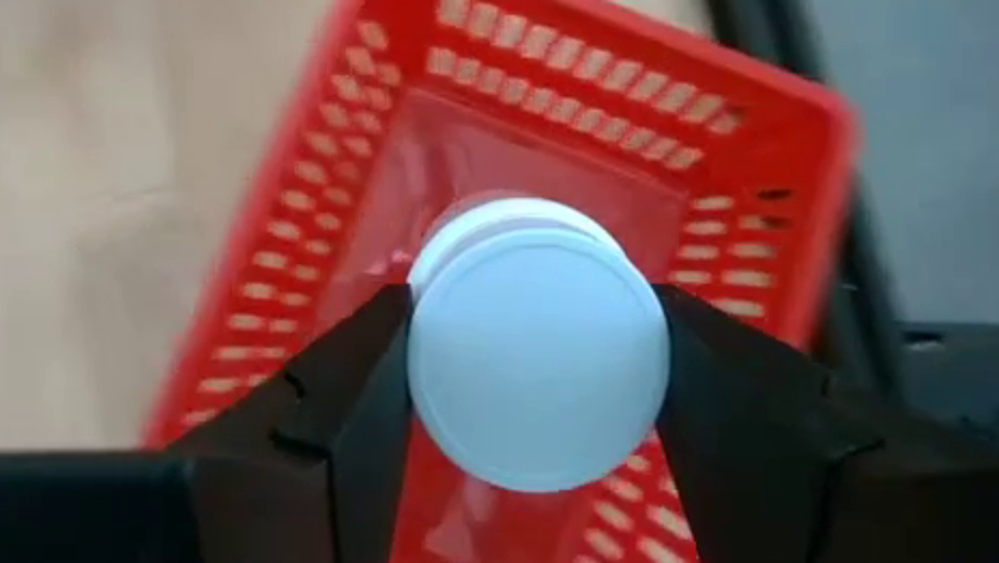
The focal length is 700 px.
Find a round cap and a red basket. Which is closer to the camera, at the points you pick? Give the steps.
Round cap: pixel (538, 349), depth ≈ 8.7 cm
Red basket: pixel (490, 84), depth ≈ 18.2 cm
Comparison: 8.7 < 18.2
Answer: round cap
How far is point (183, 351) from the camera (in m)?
0.128
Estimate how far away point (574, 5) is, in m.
0.143
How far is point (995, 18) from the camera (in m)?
1.147
